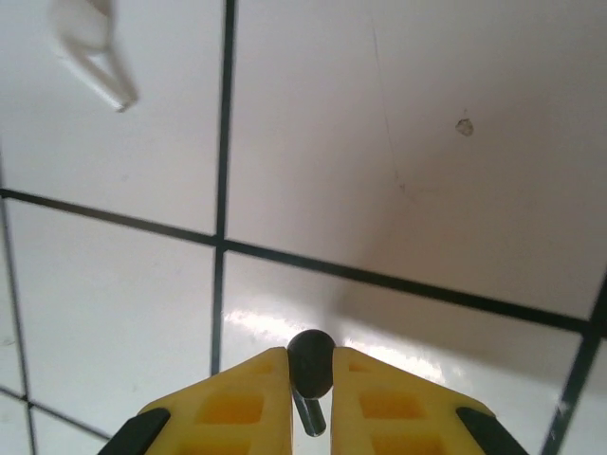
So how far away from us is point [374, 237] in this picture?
9.8 cm
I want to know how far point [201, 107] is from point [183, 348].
8.1 cm
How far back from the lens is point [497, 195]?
8.6 cm
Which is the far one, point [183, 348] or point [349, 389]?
point [183, 348]
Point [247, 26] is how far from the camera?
9.6 cm
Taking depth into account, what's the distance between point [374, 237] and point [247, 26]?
6.4 cm
